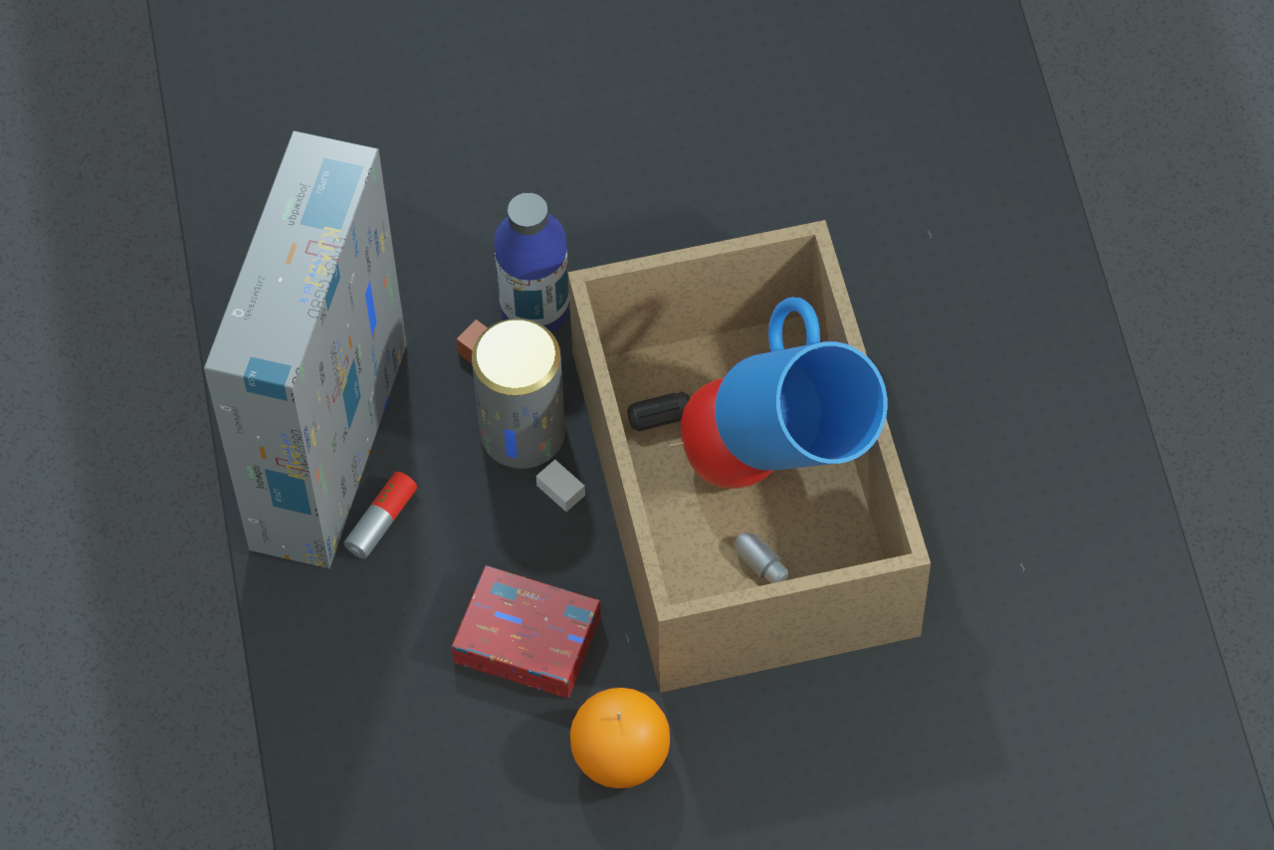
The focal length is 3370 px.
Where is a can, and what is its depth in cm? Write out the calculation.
Location: (519, 393)
Endpoints: (476, 396), (562, 390)
Size in the image = √((562 − 476)² + (396 − 390)²) = 86 px
True size ≈ 6.5 cm
Depth = focal length × true size / size in the image = 3370 × 6.5 / 86 = 254.7 cm
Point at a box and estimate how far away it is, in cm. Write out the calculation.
Location: (527, 631)
Endpoints: (466, 612), (588, 650)
Size in the image = √((588 − 466)² + (650 − 612)²) = 128 px
True size ≈ 9.5 cm
Depth = focal length × true size / size in the image = 3370 × 9.5 / 128 = 250.1 cm
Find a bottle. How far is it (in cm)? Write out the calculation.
Location: (531, 264)
Endpoints: (496, 265), (566, 261)
Size in the image = √((566 − 496)² + (265 − 261)²) = 70 px
True size ≈ 5.4 cm
Depth = focal length × true size / size in the image = 3370 × 5.4 / 70 = 260.0 cm
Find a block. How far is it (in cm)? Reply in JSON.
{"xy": [560, 485], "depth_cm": 256.8}
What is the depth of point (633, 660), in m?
2.512
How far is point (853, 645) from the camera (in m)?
2.505
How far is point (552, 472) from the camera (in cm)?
257.3
